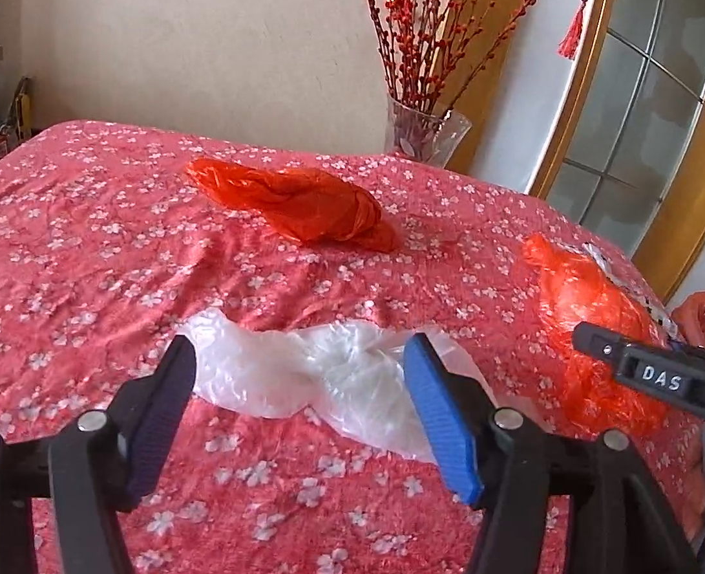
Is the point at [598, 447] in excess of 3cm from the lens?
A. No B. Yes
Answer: B
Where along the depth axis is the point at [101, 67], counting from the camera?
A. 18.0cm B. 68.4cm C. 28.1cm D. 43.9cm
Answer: B
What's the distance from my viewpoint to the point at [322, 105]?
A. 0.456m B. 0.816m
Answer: B
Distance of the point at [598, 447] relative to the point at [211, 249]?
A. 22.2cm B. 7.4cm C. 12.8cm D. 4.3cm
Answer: A
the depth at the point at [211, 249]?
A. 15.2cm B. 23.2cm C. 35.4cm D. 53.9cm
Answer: B
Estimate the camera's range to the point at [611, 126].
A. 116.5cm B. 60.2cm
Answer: A
